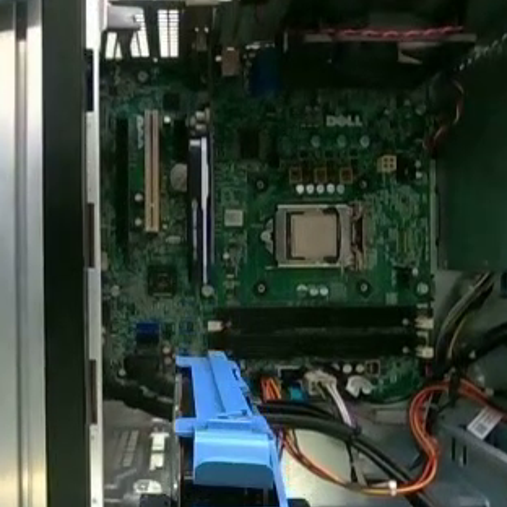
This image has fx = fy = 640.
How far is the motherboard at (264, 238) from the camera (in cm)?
46.0
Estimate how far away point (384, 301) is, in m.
0.467
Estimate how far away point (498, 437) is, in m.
0.456
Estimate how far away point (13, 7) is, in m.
0.474
